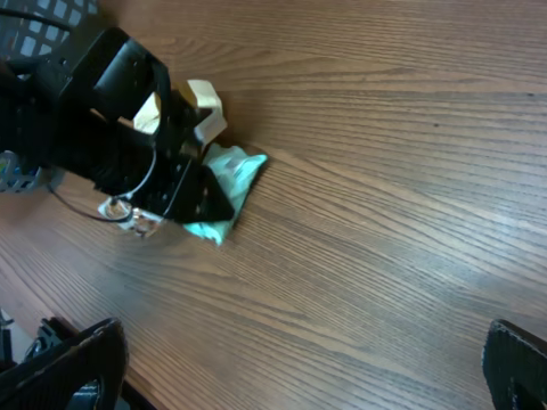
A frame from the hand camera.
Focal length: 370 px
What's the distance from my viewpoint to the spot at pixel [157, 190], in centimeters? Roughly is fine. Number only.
37
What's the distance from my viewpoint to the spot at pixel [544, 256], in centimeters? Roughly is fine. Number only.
29
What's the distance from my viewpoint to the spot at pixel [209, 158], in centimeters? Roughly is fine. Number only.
48
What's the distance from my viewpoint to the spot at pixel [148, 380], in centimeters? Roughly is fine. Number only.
51
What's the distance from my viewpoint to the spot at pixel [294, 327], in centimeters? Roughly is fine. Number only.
41
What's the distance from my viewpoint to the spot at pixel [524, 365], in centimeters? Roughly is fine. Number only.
7
